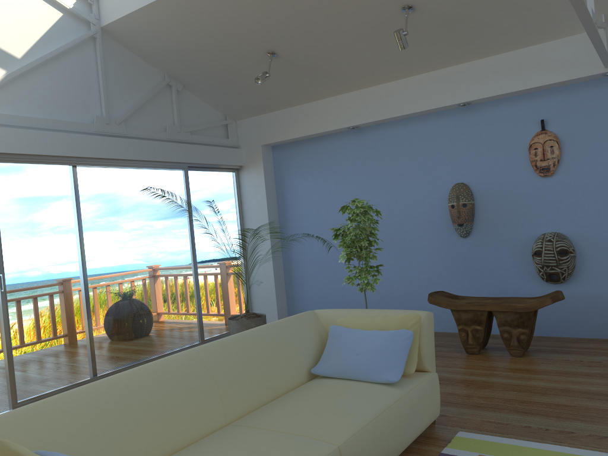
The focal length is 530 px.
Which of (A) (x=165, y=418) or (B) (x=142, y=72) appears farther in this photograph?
(B) (x=142, y=72)

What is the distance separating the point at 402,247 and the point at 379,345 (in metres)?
2.74

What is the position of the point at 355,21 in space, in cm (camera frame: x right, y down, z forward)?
(44, -175, 446)

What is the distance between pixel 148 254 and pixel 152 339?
0.85 metres

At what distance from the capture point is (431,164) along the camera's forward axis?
5278 millimetres

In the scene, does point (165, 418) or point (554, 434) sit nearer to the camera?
point (165, 418)

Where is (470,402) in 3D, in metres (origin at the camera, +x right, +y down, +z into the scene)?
(1.05, 1.10, 3.33)

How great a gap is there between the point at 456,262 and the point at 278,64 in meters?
2.63

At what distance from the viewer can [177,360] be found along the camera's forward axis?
248cm

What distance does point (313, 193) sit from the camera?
6103 mm

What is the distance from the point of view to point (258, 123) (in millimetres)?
6251

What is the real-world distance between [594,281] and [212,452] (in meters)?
3.77

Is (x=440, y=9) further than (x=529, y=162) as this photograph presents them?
No

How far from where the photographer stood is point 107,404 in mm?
2075

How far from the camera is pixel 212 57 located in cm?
521

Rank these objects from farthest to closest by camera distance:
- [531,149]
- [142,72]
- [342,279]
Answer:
[342,279], [142,72], [531,149]

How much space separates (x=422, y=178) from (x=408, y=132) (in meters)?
0.50

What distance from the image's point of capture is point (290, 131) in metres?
6.00

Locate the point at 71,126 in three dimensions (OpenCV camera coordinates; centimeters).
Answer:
(-205, -89, 464)

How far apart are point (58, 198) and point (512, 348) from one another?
3983 millimetres

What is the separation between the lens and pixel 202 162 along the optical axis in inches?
230

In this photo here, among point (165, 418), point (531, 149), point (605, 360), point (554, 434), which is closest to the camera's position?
point (165, 418)

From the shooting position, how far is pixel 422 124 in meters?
5.31
